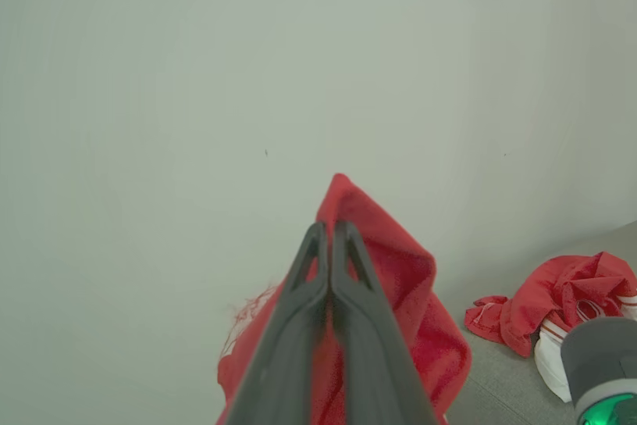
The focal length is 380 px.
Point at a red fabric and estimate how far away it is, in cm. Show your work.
Location: (573, 280)
Endpoints: (478, 335), (629, 268)
Span in pixels = √((629 - 478)² + (335 - 268)²) = 165 px
Actual span ≈ 22.3 cm
Distance from the camera = focal length × actual span / span in pixels = 380 × 22.3 / 165 = 51.4 cm
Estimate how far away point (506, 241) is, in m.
0.935
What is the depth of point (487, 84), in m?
0.746
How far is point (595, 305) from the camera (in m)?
0.483
